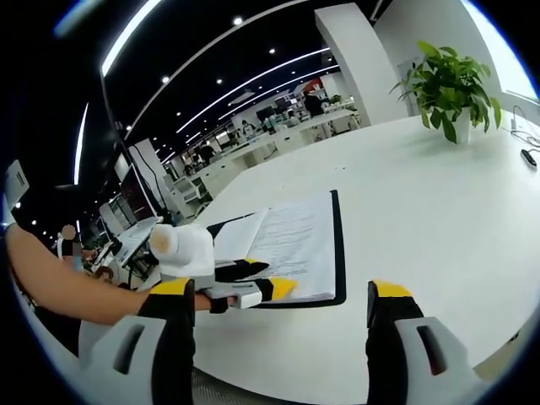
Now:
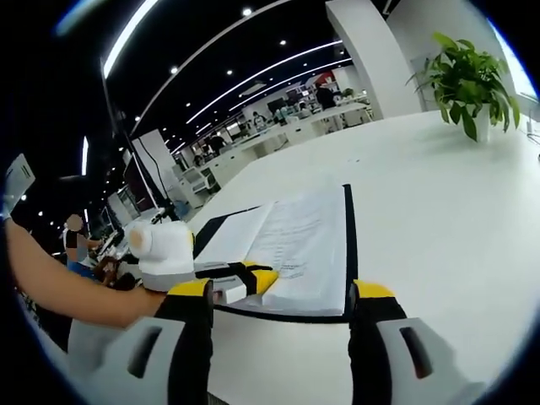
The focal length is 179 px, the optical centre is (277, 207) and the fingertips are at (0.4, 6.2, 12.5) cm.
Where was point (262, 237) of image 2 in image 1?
[260, 239]
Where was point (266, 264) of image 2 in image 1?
[265, 261]
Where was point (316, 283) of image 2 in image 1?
[310, 276]
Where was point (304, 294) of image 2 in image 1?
[300, 286]
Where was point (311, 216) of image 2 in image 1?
[303, 220]
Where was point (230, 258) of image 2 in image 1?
[233, 257]
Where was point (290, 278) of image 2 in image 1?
[288, 274]
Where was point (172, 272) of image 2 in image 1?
[195, 274]
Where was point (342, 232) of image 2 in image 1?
[330, 233]
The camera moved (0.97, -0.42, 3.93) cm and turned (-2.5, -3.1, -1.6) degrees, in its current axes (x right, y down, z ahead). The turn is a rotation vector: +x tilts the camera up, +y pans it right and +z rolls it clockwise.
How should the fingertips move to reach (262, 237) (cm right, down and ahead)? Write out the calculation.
In image 1: (260, 239)
Lens distortion: small
With the camera's turn undone = (260, 239) rotated by (2.5, 3.1, 1.6) degrees = (269, 231)
Shift in x = 269 − 262 = 7 px, too small to triangulate
Depth ≈ 35.8 cm
Right of the camera ≈ -2.9 cm
Down from the camera ≈ 6.2 cm
Offset = (right, down, depth) − fingertips = (-2.9, 6.2, 35.8) − (0.4, 6.2, 12.5) = (-3.3, 0.0, 23.3) cm
Between the fingers? no
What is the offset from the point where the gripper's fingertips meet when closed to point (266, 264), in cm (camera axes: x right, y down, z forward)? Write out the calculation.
In image 1: (265, 261)
Lens distortion: too large to triangulate
Depth ≈ 28.5 cm
Right of the camera ≈ -1.8 cm
Down from the camera ≈ 9.5 cm
Offset = (right, down, depth) − fingertips = (-1.8, 9.5, 28.5) − (0.4, 6.2, 12.5) = (-2.2, 3.3, 16.0) cm
Between the fingers? no
